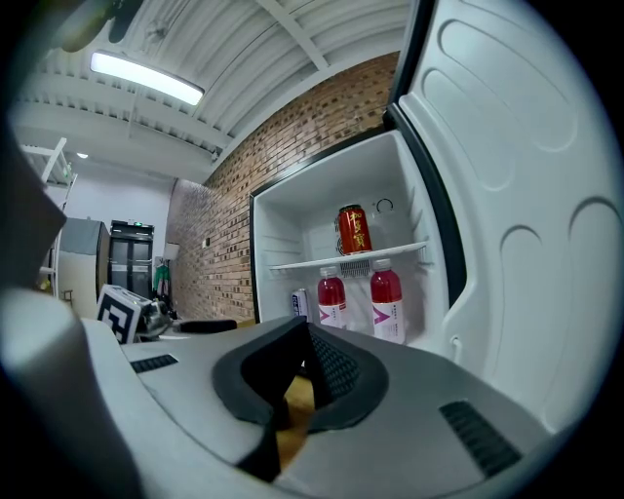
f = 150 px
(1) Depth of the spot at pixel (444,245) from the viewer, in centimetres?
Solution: 13.6
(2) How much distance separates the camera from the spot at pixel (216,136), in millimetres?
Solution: 1379
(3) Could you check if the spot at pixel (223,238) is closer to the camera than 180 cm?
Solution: yes
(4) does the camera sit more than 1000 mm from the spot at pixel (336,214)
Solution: no
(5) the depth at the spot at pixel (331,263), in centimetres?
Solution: 30.1
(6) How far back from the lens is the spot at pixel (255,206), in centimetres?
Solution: 38.4
